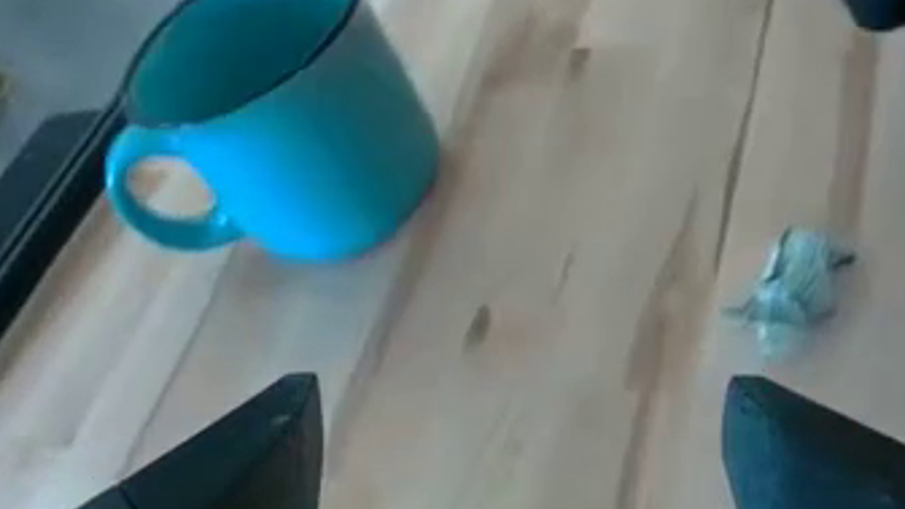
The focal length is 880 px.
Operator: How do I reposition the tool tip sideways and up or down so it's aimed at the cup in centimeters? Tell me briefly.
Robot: Roughly 7.3 cm left and 0.2 cm up.
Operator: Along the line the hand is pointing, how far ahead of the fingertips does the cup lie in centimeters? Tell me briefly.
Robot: The cup is 21.8 cm ahead.
